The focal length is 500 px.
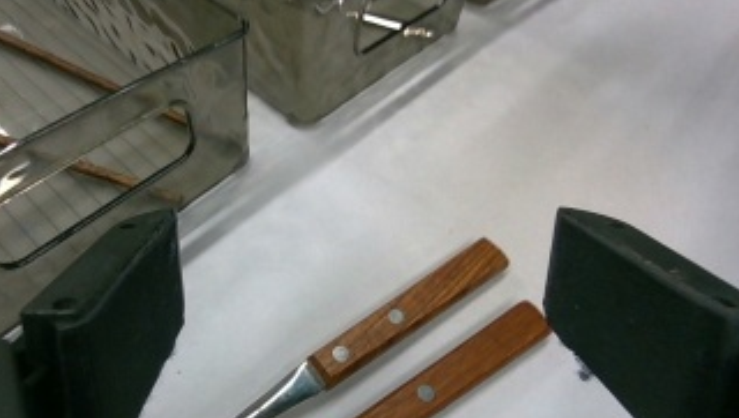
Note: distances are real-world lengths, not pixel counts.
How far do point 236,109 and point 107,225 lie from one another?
2.76 inches

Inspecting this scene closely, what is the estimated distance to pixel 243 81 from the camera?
20.1 centimetres

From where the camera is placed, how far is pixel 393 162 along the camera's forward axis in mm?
257

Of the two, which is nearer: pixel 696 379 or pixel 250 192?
pixel 696 379

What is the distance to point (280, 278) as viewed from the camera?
208mm

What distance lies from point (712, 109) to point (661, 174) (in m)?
0.080

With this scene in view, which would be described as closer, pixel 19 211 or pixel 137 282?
pixel 137 282

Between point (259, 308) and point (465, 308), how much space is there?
0.278ft

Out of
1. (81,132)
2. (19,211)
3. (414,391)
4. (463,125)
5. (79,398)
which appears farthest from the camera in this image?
(463,125)

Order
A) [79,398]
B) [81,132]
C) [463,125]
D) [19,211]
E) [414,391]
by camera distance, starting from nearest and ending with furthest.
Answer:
[79,398]
[81,132]
[414,391]
[19,211]
[463,125]

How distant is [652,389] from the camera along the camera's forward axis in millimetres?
78

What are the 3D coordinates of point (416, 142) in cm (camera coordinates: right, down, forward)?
(2.4, -3.6, 26.9)

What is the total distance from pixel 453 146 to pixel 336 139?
0.206ft

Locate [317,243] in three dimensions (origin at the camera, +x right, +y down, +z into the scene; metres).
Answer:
(-0.023, 0.015, 0.221)

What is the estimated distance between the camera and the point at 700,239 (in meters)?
0.257

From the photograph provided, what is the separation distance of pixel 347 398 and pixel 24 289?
122mm

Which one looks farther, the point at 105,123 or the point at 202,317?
the point at 202,317

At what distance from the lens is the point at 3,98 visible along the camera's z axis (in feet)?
0.785

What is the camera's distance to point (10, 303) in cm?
16.5

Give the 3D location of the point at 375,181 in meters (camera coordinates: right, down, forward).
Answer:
(0.002, -0.014, 0.248)

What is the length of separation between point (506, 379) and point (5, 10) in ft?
1.129

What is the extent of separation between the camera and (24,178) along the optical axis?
0.141 m

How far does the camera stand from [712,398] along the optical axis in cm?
7.0
